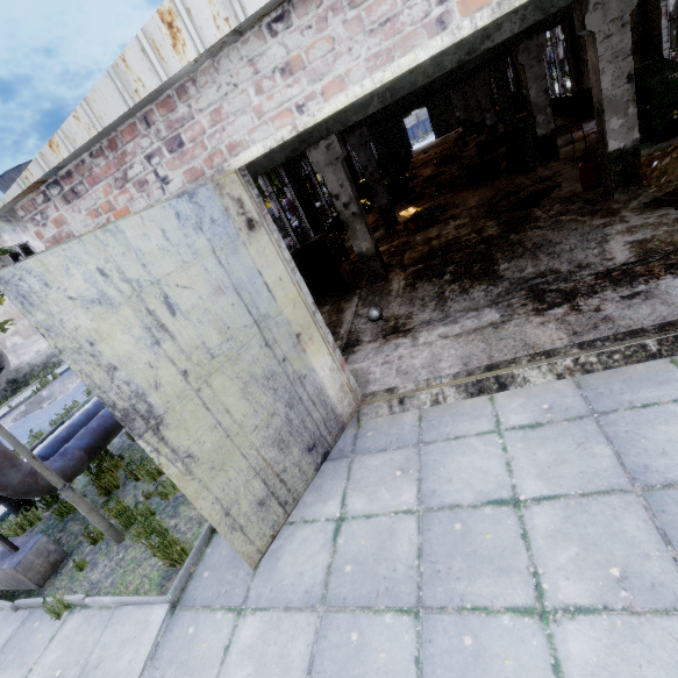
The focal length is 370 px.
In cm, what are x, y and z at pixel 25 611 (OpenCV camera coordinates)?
(-479, 415, 540)

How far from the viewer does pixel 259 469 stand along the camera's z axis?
438 cm

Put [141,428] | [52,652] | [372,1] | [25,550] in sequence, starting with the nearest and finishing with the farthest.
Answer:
[141,428]
[372,1]
[52,652]
[25,550]

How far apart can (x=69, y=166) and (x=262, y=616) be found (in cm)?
604

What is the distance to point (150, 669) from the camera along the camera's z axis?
3.81 metres

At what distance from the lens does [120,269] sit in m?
3.38

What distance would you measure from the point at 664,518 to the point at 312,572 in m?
3.30

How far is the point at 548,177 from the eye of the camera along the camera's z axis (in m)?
12.5

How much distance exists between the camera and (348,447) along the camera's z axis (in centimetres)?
552

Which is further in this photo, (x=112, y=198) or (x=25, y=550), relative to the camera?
(x=25, y=550)

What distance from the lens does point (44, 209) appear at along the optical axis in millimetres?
5342

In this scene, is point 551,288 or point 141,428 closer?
point 141,428

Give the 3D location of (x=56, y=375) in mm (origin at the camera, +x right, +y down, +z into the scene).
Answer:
(-16544, 2131, 21211)

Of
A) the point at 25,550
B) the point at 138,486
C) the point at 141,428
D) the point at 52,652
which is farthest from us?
the point at 138,486

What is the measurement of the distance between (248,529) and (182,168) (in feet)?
14.7

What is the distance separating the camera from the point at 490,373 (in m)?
5.40

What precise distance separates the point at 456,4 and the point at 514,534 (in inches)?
193

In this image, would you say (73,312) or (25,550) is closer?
(73,312)

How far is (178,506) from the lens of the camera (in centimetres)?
602

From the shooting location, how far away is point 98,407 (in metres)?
8.54

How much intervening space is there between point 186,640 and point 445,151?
112 ft

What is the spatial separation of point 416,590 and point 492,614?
67 centimetres

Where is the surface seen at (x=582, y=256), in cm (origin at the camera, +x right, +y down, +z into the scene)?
(456, -154, 719)
